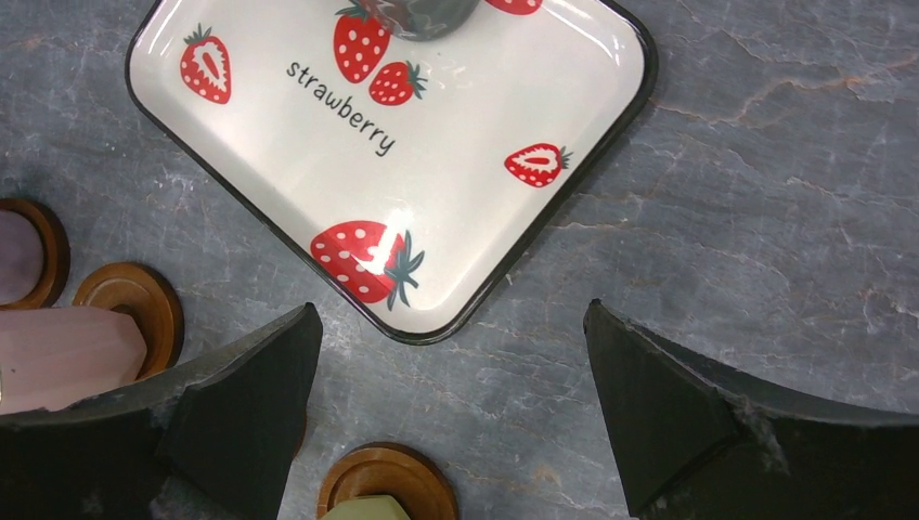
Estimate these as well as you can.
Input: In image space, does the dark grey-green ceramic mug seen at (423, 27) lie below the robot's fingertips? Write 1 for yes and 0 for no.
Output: 0
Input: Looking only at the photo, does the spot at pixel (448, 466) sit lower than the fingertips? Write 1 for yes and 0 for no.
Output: 1
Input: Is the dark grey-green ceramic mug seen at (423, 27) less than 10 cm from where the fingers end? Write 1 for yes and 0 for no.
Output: 0
